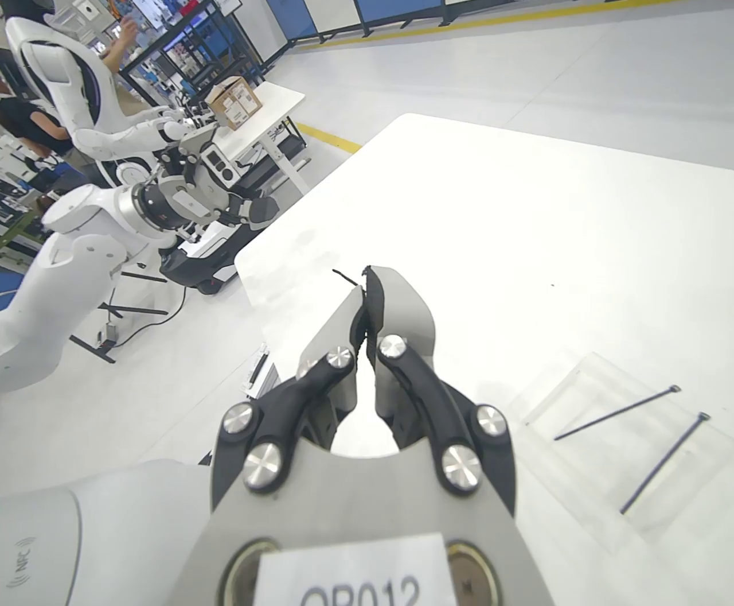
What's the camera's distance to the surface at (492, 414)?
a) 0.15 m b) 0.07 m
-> b
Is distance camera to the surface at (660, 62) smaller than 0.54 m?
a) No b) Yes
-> a
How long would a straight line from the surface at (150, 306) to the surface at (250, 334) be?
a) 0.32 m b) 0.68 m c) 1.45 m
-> c
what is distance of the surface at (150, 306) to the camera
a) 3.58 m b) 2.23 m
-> b
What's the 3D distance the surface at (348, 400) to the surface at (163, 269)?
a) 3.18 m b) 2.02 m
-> b
